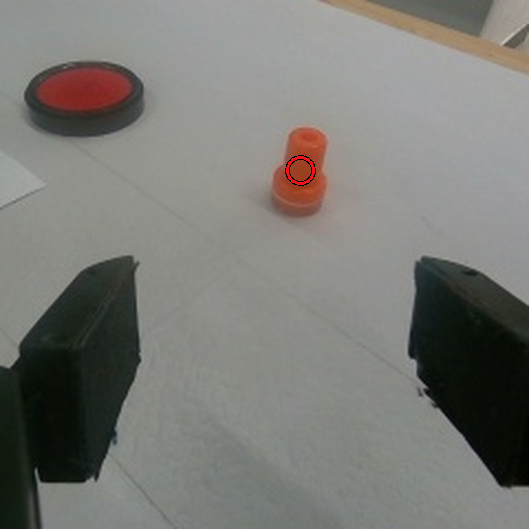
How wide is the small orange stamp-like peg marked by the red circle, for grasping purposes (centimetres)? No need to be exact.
approx. 2 centimeters

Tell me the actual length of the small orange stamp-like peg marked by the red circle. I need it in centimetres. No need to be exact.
approx. 4 centimeters

